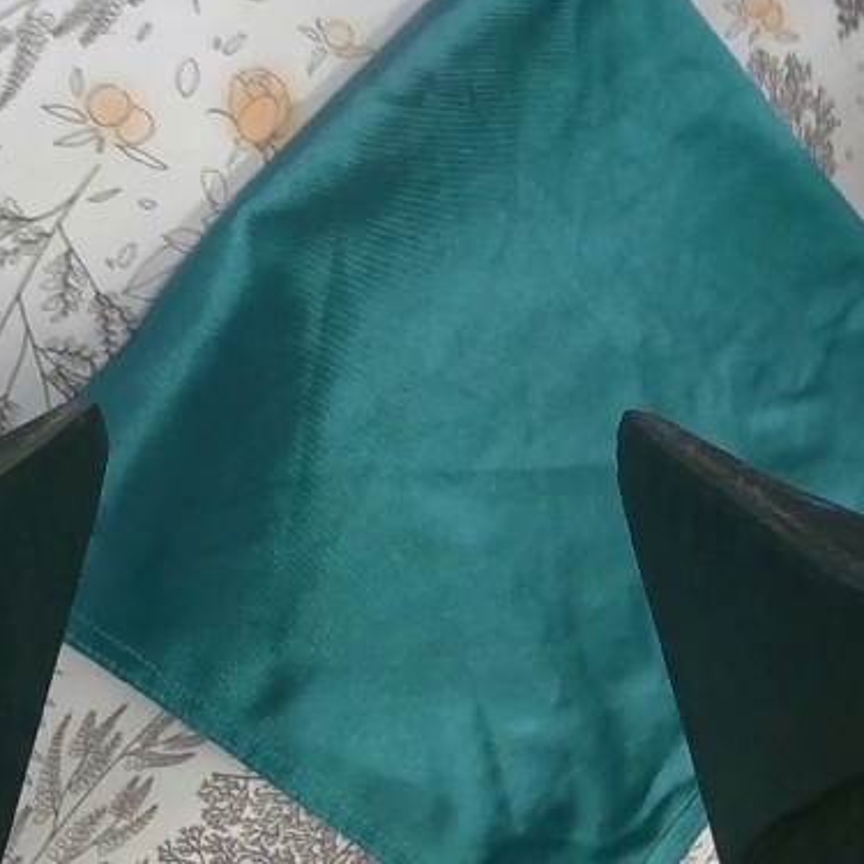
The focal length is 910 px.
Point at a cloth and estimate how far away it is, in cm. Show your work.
Location: (551, 224)
Endpoints: (251, 767), (795, 140)
Size in the image = sqrt((795 - 251)**2 + (767 - 140)**2) = 830 px
Actual size ~ 23.8 cm
Depth = focal length * actual size / size in the image = 910 * 23.8 / 830 = 26.1 cm
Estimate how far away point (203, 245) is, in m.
0.224
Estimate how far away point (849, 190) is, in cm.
29.8
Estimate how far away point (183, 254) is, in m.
0.234
